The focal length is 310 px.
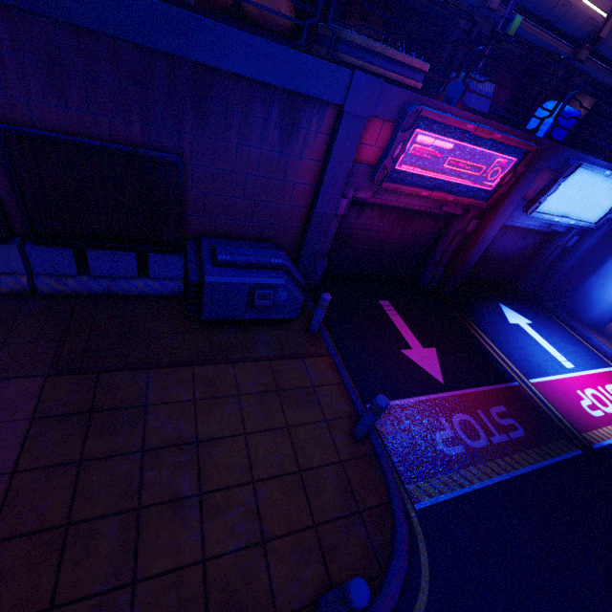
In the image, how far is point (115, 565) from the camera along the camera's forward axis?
129 inches

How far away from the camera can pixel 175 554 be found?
3.48m

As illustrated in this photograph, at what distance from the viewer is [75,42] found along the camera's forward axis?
416cm

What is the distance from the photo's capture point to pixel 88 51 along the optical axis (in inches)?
167

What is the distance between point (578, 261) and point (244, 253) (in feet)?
41.0

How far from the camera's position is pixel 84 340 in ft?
17.1

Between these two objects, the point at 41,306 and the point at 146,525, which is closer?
the point at 146,525

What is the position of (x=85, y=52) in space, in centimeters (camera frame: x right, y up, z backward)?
(-306, 353, -425)

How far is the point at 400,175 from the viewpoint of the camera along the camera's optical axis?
260 inches

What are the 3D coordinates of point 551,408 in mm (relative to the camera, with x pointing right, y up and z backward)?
(5968, -2501, -7445)

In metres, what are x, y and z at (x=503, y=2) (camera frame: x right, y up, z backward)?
(6.45, 9.92, -10.00)

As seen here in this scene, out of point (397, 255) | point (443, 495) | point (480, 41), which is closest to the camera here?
point (443, 495)

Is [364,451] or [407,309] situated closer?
[364,451]

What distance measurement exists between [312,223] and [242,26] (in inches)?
135

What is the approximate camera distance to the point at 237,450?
14.8 feet

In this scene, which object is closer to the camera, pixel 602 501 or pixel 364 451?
pixel 364 451

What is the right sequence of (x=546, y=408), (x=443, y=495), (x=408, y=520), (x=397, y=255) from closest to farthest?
(x=408, y=520) < (x=443, y=495) < (x=546, y=408) < (x=397, y=255)

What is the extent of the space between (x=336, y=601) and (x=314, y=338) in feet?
14.4

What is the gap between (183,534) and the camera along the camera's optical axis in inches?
143

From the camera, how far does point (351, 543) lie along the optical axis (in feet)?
13.2

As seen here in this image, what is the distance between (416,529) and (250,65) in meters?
7.41

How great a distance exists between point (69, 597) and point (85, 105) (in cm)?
619

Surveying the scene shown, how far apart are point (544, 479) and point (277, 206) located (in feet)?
24.8
